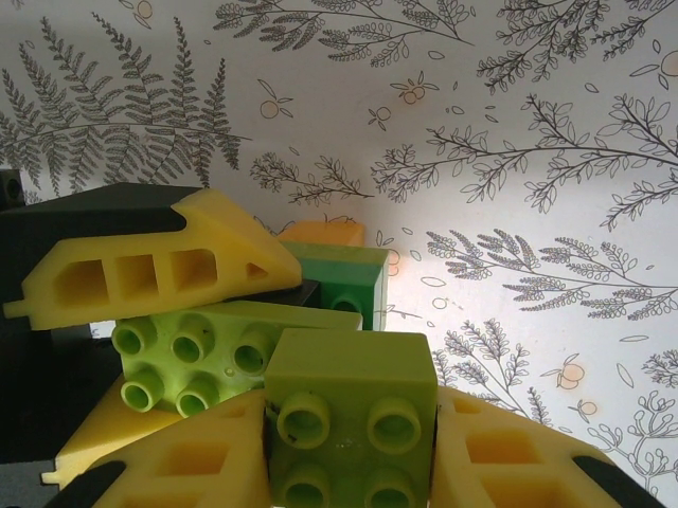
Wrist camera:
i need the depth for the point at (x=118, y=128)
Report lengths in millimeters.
207 mm.
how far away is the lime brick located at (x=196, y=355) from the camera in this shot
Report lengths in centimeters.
The lime brick located at (x=196, y=355) sits about 10.1 cm away.
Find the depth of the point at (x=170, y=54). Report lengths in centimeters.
It's about 19.1 cm away.
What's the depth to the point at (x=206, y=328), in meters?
Depth: 0.100 m.
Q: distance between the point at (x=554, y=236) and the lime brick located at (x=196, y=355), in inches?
5.9 in
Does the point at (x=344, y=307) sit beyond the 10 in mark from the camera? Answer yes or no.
No.
